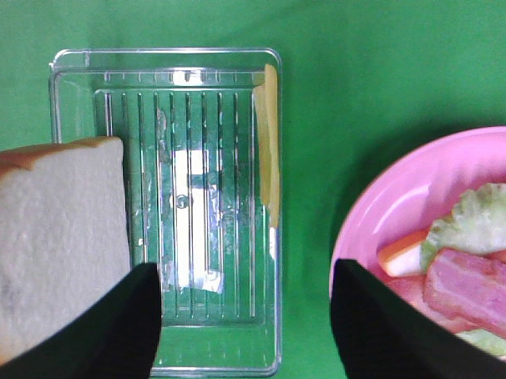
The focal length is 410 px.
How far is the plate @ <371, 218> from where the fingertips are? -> The gap is 7.1 inches.
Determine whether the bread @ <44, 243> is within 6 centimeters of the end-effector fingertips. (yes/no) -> no
